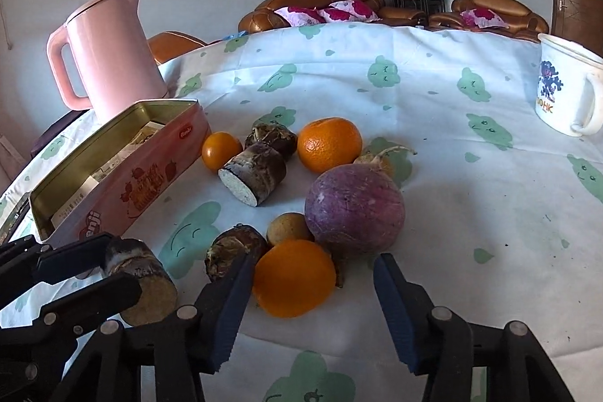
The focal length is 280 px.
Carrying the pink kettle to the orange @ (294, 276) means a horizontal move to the right in the frame.
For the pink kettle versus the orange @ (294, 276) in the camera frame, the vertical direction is up.
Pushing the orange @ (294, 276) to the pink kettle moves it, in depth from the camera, farther
